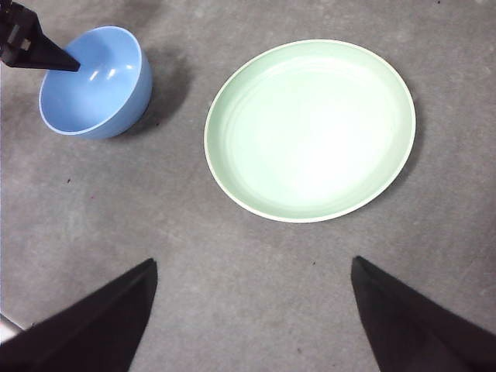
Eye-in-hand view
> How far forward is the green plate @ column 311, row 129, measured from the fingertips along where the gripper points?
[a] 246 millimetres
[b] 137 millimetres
a
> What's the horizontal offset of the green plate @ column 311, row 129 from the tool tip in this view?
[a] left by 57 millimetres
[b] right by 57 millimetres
b
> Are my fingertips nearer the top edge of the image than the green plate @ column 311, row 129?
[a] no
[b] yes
a
